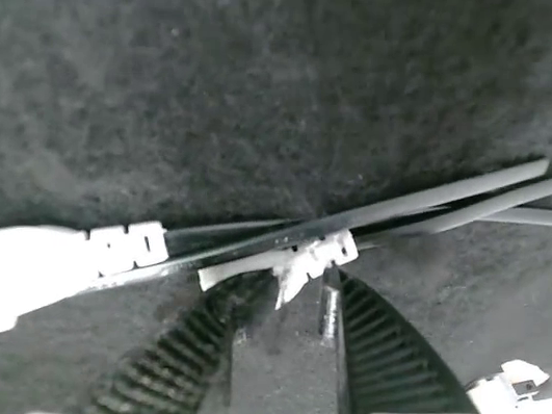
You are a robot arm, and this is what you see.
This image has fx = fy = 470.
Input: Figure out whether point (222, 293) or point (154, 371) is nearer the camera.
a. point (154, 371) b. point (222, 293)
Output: a. point (154, 371)
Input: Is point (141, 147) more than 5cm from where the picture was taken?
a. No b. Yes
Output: b. Yes
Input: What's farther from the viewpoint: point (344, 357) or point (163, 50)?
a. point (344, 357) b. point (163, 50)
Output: a. point (344, 357)
